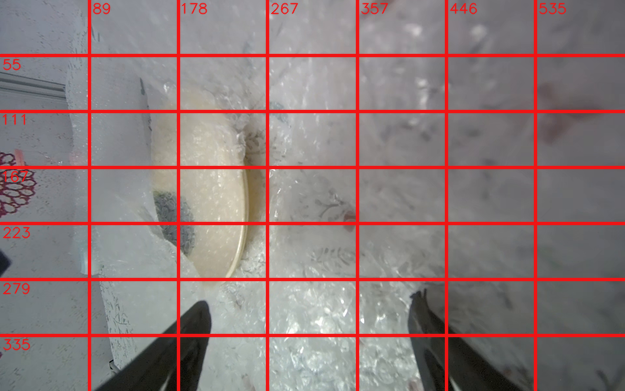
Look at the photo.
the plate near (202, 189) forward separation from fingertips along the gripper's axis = 109 millimetres
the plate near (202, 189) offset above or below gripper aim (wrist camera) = 4 millimetres up
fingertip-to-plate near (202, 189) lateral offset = 96 millimetres to the left
